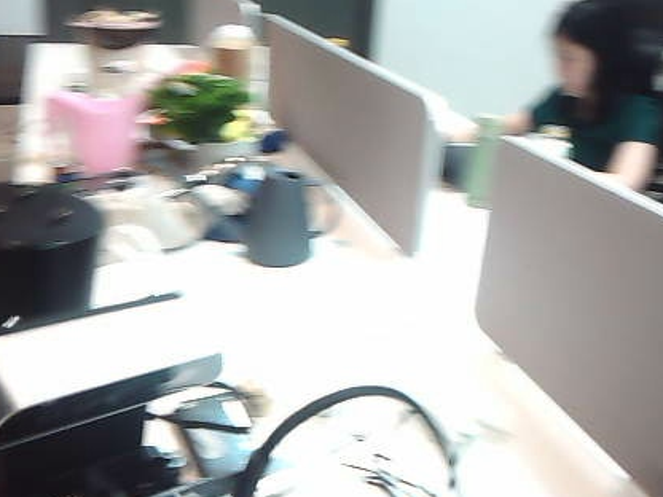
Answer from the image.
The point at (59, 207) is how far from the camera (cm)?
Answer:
Roughly 29.7 centimeters.
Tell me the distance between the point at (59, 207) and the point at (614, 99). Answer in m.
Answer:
I get 1.838 meters.
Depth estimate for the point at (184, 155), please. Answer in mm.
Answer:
The point at (184, 155) sits about 1757 millimeters away.
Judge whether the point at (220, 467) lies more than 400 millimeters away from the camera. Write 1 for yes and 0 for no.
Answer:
1
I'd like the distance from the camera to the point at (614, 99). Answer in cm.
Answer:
187.8 centimeters or so.
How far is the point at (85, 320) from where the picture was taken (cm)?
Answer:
About 21.4 centimeters.
